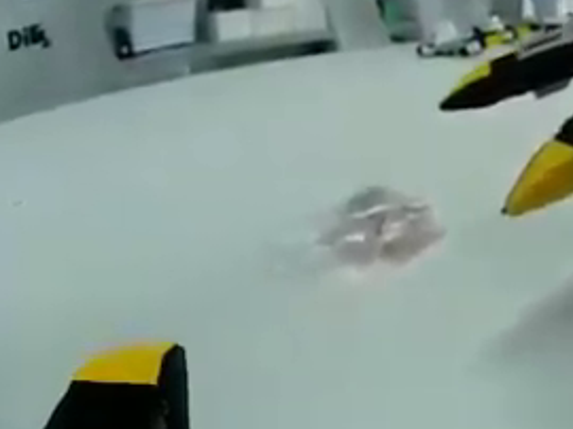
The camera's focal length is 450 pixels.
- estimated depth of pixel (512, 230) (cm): 31.7
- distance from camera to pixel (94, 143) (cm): 66.6
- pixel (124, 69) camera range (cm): 221.2
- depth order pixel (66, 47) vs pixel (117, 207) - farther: pixel (66, 47)
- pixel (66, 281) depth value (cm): 33.5
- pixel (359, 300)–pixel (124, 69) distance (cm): 229.0
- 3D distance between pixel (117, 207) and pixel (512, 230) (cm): 37.5
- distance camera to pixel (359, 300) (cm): 27.8
